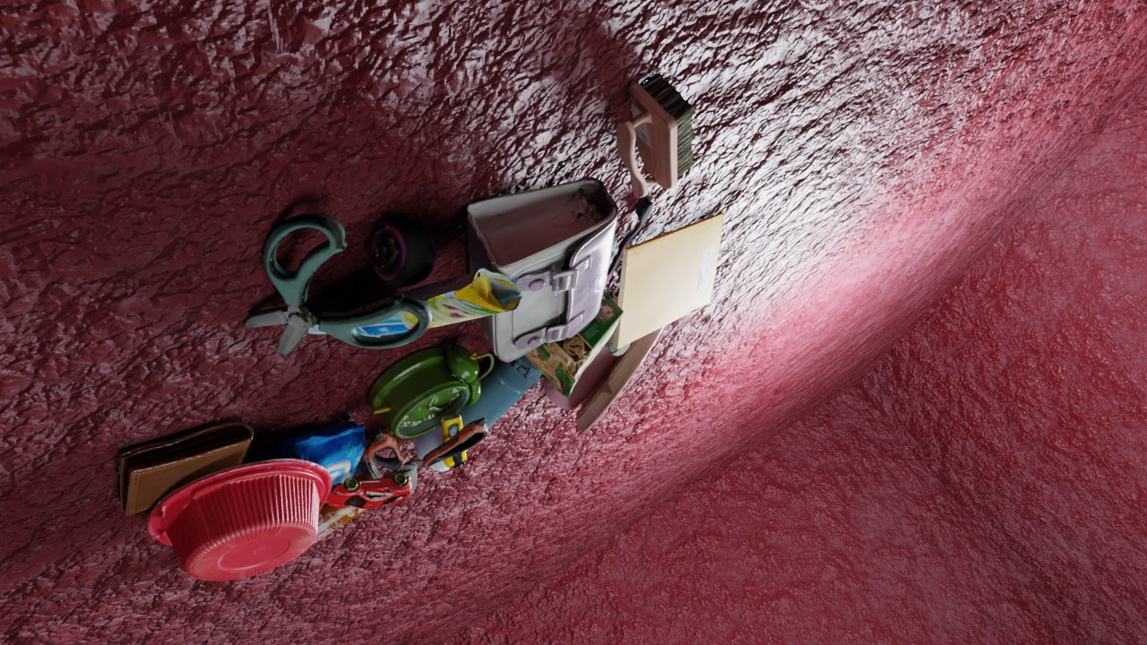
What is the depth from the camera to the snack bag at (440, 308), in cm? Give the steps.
Opposite edges: (352, 333), (519, 292)
Physical size across the line of sight ≈ 16.0 cm
Size in pixels = √((519 - 352)² + (333 - 292)²) = 172 px
Focal length ≈ 820 px
Distance from the camera = focal length × physical size / size in pixels = 820 × 16.0 / 172 = 76.3 cm
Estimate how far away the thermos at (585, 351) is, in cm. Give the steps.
Opposite edges: (542, 377), (621, 313)
Physical size across the line of sight ≈ 14.6 cm
Size in pixels = √((621 - 542)² + (377 - 313)²) = 102 px
Distance from the camera = focal length × physical size / size in pixels = 820 × 14.6 / 102 = 117.4 cm
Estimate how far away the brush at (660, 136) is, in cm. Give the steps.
Opposite edges: (647, 76), (642, 197)
Physical size across the line of sight ≈ 12.2 cm
Size in pixels = √((647 - 642)² + (197 - 76)²) = 121 px
Distance from the camera = focal length × physical size / size in pixels = 820 × 12.2 / 121 = 82.7 cm
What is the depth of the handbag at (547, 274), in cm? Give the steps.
Opposite edges: (515, 193), (514, 360)
Physical size across the line of sight ≈ 17.4 cm
Size in pixels = √((515 - 514)² + (360 - 193)²) = 167 px
Distance from the camera = focal length × physical size / size in pixels = 820 × 17.4 / 167 = 85.4 cm
